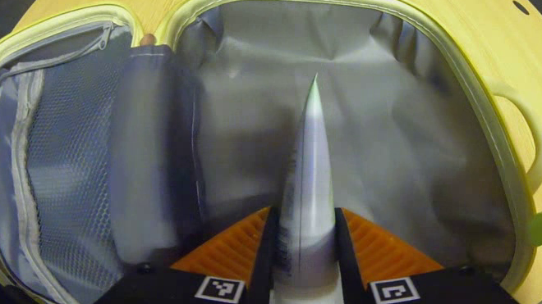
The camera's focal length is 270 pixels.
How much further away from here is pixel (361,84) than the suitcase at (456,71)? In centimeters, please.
5.2 centimetres
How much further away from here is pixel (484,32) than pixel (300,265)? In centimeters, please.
15.1 centimetres
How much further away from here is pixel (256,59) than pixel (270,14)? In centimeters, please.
3.0 centimetres
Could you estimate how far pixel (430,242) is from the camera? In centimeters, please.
16.9 centimetres
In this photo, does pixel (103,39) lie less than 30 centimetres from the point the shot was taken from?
Yes
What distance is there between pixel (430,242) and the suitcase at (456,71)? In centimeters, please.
15.8 centimetres
